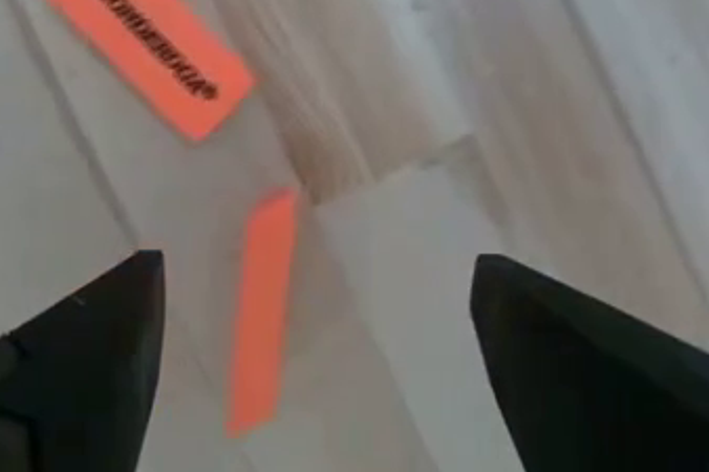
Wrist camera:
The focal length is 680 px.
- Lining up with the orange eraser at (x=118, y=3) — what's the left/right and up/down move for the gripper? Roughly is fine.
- left by 43 mm, up by 35 mm
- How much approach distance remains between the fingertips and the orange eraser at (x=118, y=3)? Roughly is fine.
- around 66 mm
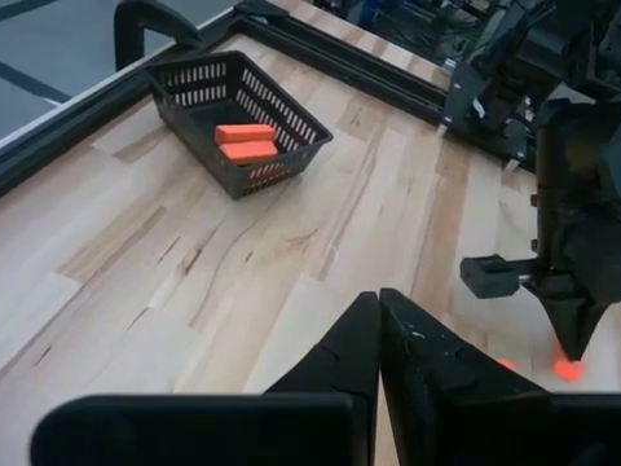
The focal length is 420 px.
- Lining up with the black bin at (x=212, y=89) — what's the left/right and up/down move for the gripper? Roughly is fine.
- left by 152 mm, up by 51 mm
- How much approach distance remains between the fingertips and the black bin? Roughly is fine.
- around 378 mm
